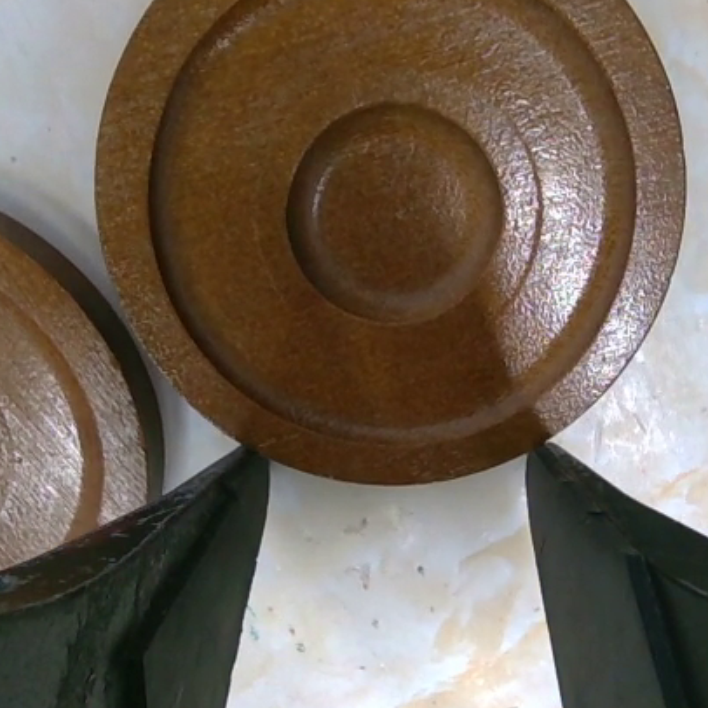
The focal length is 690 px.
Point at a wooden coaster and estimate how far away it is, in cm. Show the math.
Pixel: (391, 173)
Edges: (100, 212), (682, 212)
Size in the image = 682 - 100 = 582 px
Actual size ≈ 10.9 cm
Depth = focal length * actual size / size in the image = 690 * 10.9 / 582 = 12.9 cm
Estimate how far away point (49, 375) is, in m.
0.133
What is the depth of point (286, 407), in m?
0.137
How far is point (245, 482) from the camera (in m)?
0.130
